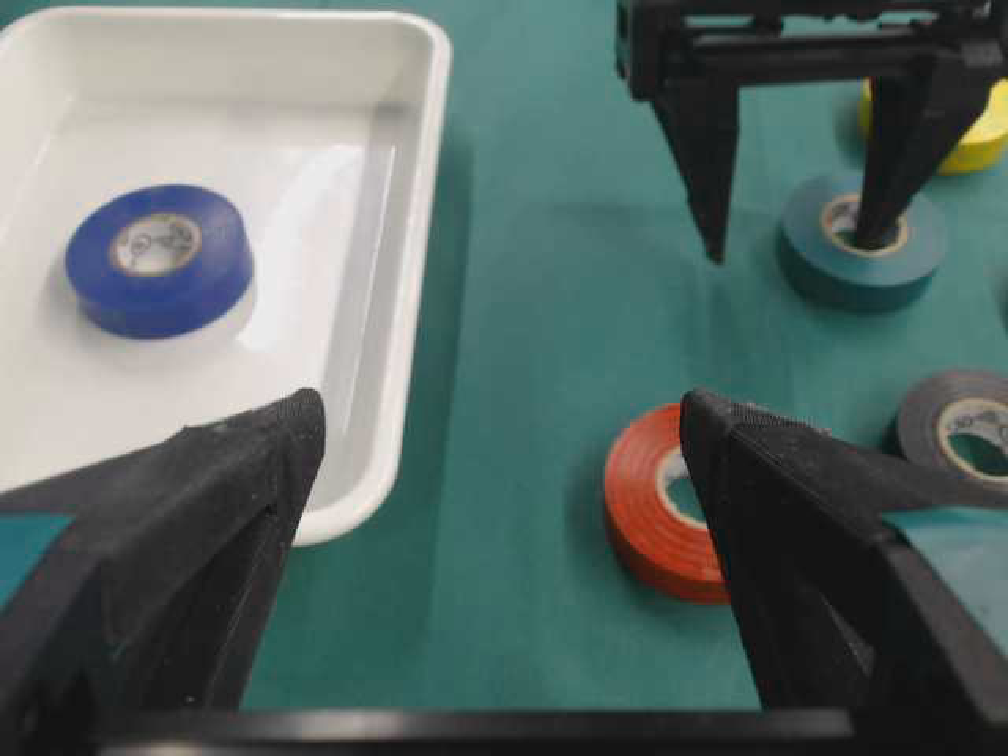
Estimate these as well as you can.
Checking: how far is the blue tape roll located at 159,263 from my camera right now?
43.5 centimetres
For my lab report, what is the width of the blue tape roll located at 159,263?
7.2 centimetres
